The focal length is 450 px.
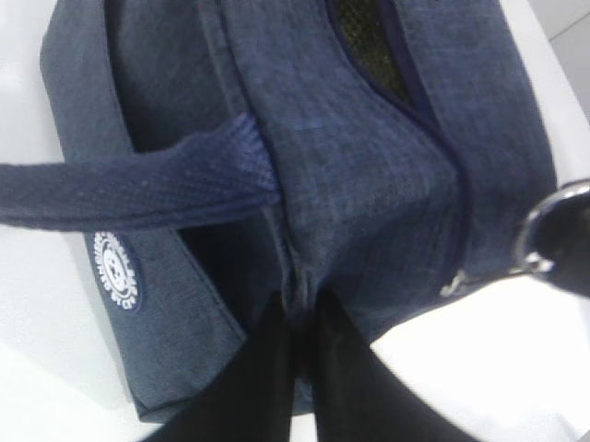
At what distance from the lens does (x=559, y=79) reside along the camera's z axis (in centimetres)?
57.8

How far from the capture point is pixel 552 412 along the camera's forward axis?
1.355 feet

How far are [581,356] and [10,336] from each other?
48.7 centimetres

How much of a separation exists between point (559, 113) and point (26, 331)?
58.7cm

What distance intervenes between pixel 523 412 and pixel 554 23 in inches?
19.34

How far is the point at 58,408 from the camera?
0.820ft

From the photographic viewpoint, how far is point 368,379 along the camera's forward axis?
0.253 feet

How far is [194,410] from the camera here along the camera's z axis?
0.225ft

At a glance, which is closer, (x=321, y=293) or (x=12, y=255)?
(x=321, y=293)

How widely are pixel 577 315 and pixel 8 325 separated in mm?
494

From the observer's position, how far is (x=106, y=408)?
0.847 feet

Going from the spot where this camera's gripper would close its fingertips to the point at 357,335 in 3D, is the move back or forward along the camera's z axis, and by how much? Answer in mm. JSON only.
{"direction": "back", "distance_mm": 28}

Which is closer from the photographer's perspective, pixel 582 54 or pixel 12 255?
pixel 12 255

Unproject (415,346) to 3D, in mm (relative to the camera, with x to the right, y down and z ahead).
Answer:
(97, 114, 368)

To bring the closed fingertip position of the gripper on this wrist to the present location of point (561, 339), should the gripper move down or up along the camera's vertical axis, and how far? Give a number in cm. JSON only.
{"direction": "down", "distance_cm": 9.8}

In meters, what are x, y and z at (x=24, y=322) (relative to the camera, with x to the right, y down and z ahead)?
(-0.151, 0.065, 0.255)

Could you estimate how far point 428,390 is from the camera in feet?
1.187

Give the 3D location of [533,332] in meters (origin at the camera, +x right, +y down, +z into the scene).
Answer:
(0.224, 0.119, 0.430)

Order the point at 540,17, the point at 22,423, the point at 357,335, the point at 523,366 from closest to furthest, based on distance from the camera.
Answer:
the point at 357,335
the point at 22,423
the point at 523,366
the point at 540,17

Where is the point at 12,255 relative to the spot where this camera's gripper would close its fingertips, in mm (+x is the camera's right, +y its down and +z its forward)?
(-163, -4, 140)

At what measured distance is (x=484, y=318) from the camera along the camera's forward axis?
408 mm

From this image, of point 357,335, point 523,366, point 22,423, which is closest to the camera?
point 357,335

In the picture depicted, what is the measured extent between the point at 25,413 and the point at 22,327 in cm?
4.6

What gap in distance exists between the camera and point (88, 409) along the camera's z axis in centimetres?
25.5

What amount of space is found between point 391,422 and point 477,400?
367mm

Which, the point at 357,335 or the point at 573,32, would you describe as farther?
the point at 573,32

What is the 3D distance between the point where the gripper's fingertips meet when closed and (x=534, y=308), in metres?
0.397
